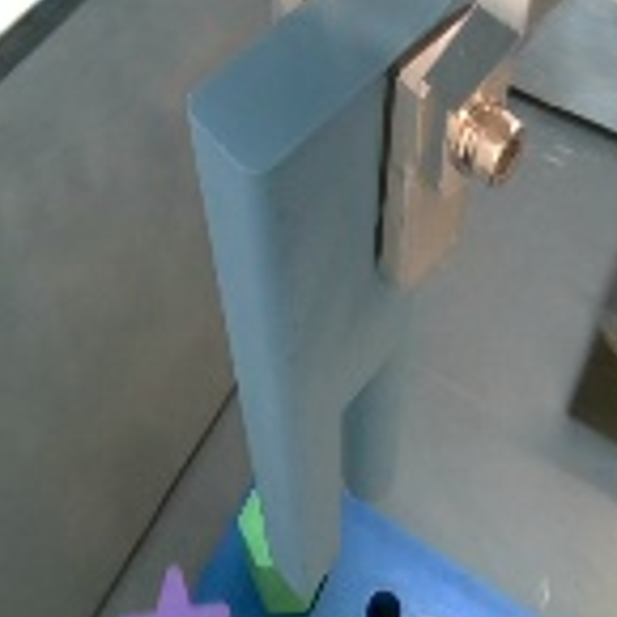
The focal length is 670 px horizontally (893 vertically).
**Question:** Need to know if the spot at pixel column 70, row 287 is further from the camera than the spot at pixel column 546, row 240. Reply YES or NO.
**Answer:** NO

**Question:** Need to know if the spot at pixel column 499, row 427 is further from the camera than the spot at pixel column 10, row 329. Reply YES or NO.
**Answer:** YES

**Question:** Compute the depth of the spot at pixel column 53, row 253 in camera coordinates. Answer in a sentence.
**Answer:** It's roughly 0.406 metres from the lens.

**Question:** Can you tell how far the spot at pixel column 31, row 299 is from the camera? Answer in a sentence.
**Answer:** The camera is 0.396 metres from the spot at pixel column 31, row 299.

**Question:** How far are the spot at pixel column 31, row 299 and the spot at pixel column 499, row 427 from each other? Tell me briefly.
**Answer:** 0.309 metres or so.

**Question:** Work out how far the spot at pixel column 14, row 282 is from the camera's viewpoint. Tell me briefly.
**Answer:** Roughly 0.391 metres.

